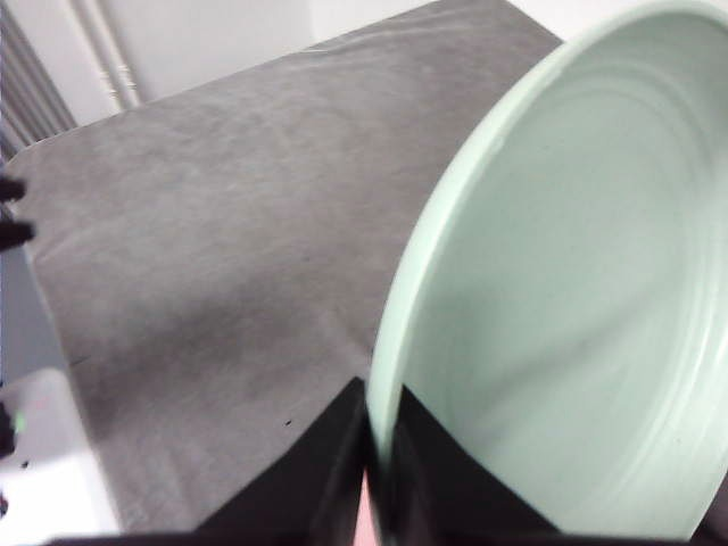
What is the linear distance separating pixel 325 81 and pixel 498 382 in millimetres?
668

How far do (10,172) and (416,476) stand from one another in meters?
0.73

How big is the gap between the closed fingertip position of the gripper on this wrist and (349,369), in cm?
37.6

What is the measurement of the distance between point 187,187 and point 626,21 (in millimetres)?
583

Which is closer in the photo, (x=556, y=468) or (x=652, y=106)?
(x=652, y=106)

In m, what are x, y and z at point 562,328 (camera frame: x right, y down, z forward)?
(0.060, 0.018, 0.163)

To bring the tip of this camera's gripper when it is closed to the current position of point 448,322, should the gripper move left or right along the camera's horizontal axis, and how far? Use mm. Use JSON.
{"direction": "right", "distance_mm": 18}

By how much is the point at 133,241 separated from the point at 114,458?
240 millimetres

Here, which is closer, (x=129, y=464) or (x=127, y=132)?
(x=129, y=464)

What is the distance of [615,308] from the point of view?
0.584 ft

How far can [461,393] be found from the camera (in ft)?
0.46

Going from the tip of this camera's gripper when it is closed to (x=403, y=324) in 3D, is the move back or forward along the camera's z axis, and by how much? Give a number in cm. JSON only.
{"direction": "back", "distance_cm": 3.1}

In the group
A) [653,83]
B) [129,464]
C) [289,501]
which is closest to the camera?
[289,501]

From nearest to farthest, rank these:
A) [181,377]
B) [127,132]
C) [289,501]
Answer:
[289,501]
[181,377]
[127,132]

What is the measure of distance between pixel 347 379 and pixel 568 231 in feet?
1.20

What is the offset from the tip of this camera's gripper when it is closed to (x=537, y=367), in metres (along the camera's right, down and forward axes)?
(0.050, 0.001, 0.038)

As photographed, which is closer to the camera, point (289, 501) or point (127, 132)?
point (289, 501)

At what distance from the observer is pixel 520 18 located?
827 millimetres

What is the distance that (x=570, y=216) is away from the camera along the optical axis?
0.486ft

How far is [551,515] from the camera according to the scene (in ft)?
0.57

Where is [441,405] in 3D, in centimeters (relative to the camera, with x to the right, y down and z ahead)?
(1.8, 3.5, 13.5)

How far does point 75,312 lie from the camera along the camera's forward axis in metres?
0.53

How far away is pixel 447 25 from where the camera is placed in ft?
2.67

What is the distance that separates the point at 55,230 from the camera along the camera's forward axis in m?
0.58

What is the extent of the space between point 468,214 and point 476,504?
6.7 cm

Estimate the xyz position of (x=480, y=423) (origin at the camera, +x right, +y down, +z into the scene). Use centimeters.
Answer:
(3.1, 4.4, 15.0)

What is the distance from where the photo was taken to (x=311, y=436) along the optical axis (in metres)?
0.09
